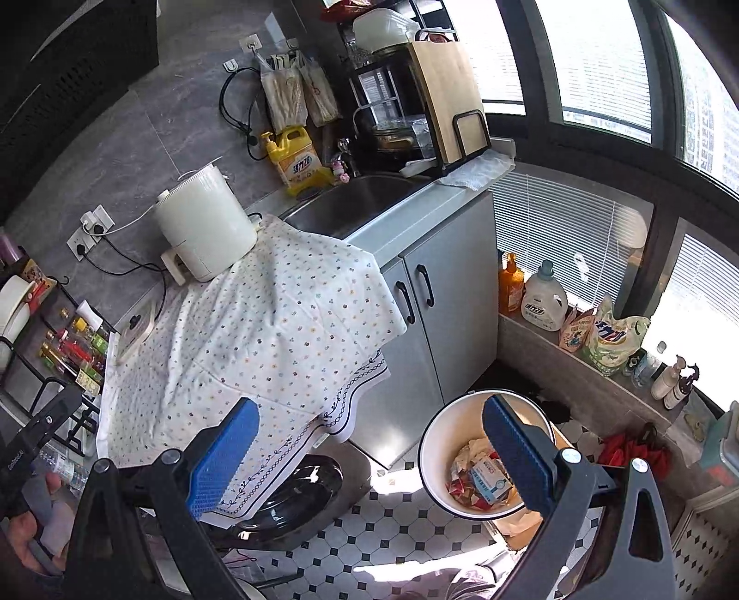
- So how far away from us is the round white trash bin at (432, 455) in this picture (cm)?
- 48.9 centimeters
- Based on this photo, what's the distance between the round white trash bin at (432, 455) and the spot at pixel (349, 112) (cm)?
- 96.5 centimeters
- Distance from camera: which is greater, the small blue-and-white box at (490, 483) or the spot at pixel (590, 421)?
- the spot at pixel (590, 421)
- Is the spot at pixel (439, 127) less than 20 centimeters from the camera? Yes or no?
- no
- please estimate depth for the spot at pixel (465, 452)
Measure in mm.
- 597 millimeters
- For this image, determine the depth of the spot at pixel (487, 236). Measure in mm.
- 687 millimeters
